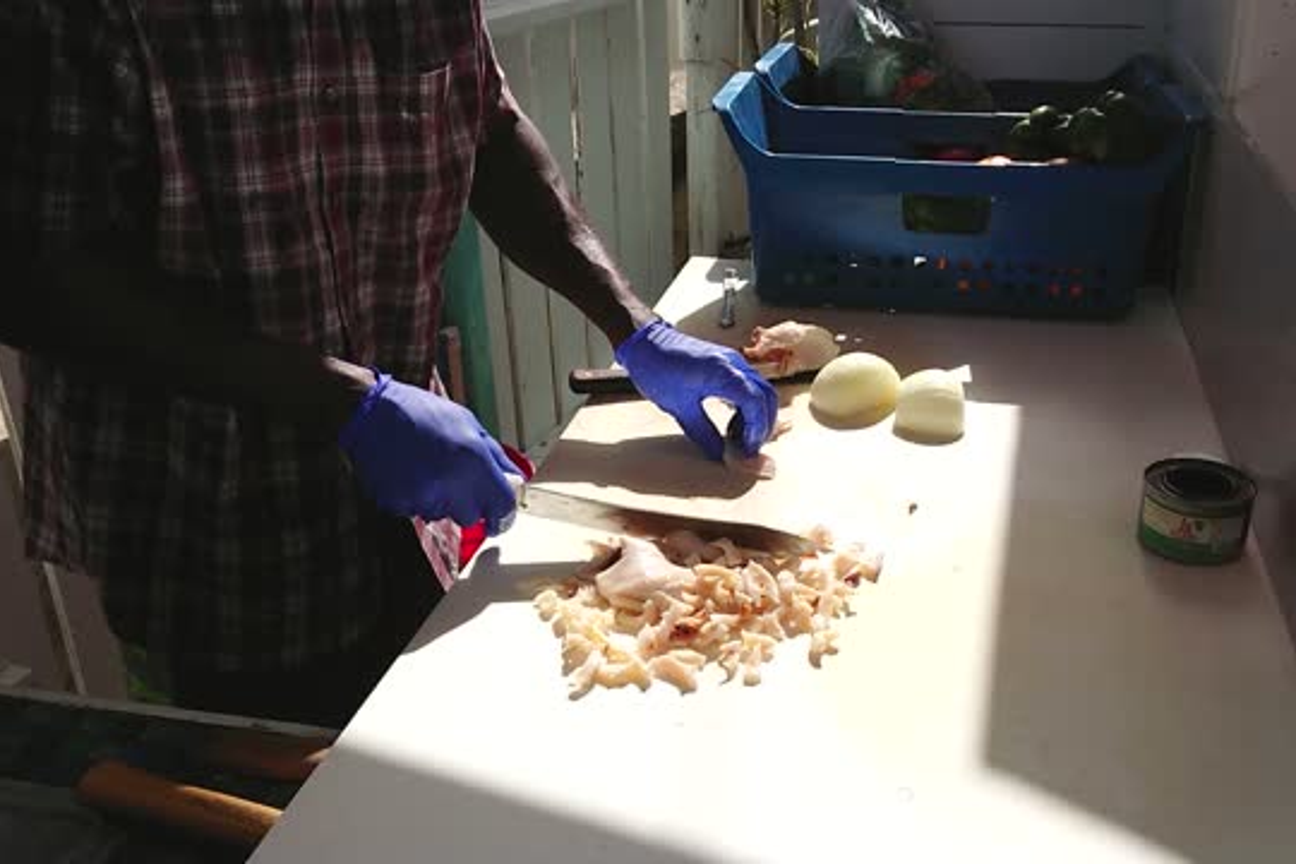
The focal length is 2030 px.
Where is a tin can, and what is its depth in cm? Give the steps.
Location: (1196, 510)
Edges: (1141, 507), (1249, 514)
Span in pixels = √((1249 − 1141)² + (514 − 507)²) = 108 px
True span ≈ 8.1 cm
Depth = focal length × true span ÷ span in pixels = 2030 × 8.1 ÷ 108 = 152.2 cm
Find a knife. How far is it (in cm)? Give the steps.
Location: (656, 522)
Edges: (519, 500), (822, 548)
Span in pixels = √((822 − 519)² + (548 − 500)²) = 307 px
True span ≈ 23.9 cm
Depth = focal length × true span ÷ span in pixels = 2030 × 23.9 ÷ 307 = 158.0 cm
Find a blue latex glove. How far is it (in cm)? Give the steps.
Location: (428, 457)
Edges: (356, 411), (512, 512)
Span in pixels = √((512 − 356)² + (512 − 411)²) = 186 px
True span ≈ 14.0 cm
Depth = focal length × true span ÷ span in pixels = 2030 × 14.0 ÷ 186 = 152.8 cm
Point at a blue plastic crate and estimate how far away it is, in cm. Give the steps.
Location: (1002, 210)
Edges: (752, 190), (1150, 229)
Span in pixels = √((1150 − 752)² + (229 − 190)²) = 400 px
True span ≈ 40.2 cm
Depth = focal length × true span ÷ span in pixels = 2030 × 40.2 ÷ 400 = 204.0 cm
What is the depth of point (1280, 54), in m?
1.713
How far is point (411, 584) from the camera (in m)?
1.744
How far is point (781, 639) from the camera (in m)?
1.455
